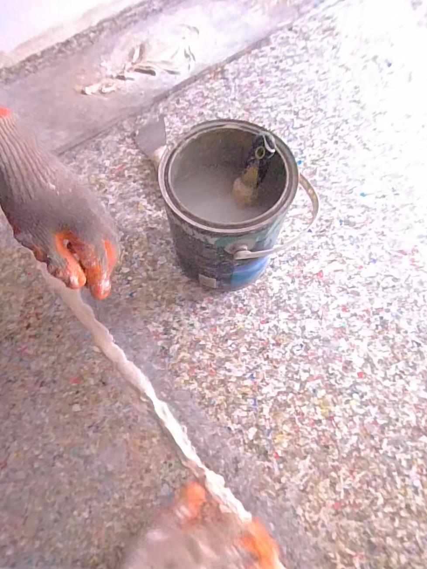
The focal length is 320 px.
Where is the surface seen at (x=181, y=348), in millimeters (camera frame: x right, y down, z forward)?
(-49, 98, 496)

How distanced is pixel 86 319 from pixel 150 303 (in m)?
0.103

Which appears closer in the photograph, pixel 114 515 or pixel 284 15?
pixel 114 515

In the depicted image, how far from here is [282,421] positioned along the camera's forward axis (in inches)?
18.22

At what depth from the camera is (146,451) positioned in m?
0.447

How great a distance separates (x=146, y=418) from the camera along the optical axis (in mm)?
460

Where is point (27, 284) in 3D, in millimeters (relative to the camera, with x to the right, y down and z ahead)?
(-305, 0, 532)

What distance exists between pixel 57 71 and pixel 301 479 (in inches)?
34.44

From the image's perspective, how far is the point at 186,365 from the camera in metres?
0.488

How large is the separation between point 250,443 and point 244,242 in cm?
28.1

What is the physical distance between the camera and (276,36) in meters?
0.739

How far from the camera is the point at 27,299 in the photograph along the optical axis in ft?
1.713

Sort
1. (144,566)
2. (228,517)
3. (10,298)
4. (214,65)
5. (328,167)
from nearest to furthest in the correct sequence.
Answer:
1. (144,566)
2. (228,517)
3. (10,298)
4. (328,167)
5. (214,65)

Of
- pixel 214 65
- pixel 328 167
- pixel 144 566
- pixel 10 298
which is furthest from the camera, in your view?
pixel 214 65

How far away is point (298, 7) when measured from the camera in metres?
0.768

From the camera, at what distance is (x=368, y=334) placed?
509 mm

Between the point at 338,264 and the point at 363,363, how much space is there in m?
0.166

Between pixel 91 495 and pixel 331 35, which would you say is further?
pixel 331 35

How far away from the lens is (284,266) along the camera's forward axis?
548 mm

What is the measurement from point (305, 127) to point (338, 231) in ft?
0.804

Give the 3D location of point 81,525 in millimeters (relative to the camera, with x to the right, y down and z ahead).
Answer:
(-170, 311, 417)

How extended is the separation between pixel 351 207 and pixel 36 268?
56.3cm
